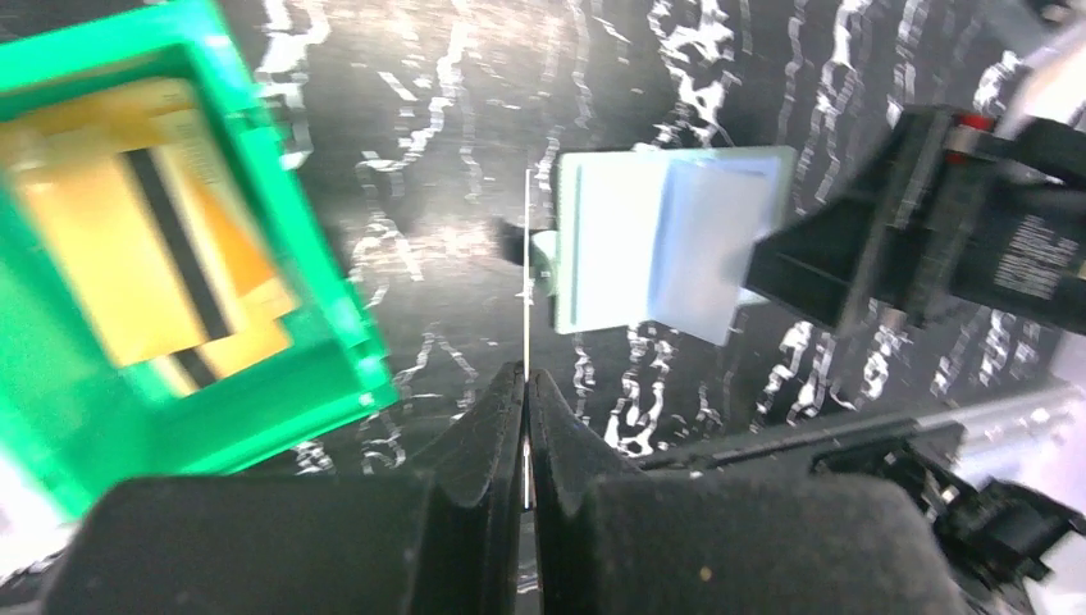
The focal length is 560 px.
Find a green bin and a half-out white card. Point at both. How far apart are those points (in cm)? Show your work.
Green bin: pixel (96, 423), depth ≈ 21.5 cm
Half-out white card: pixel (669, 212), depth ≈ 32.8 cm
Gap across the image ≈ 27.2 cm
Depth gap = 32.8 − 21.5 = 11.3 cm
Straight-line distance = √(gap across the image² + depth gap²) = √(27.2² + 11.3²) = 29.5 cm
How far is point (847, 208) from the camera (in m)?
0.254
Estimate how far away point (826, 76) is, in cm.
34.1
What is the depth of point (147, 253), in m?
0.228
